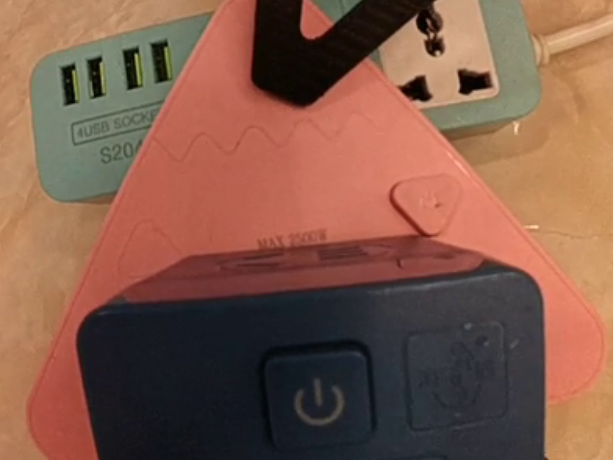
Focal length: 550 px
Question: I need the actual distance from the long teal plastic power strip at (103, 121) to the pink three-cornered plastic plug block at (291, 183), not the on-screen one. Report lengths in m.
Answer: Approx. 0.069 m.

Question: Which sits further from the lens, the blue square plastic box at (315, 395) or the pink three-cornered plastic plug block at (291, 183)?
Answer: The pink three-cornered plastic plug block.

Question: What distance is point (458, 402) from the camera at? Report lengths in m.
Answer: Approx. 0.064 m.

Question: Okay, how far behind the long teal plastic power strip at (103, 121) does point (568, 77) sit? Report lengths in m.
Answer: Approx. 0.026 m.

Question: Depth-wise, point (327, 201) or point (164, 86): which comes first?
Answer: Point (327, 201).

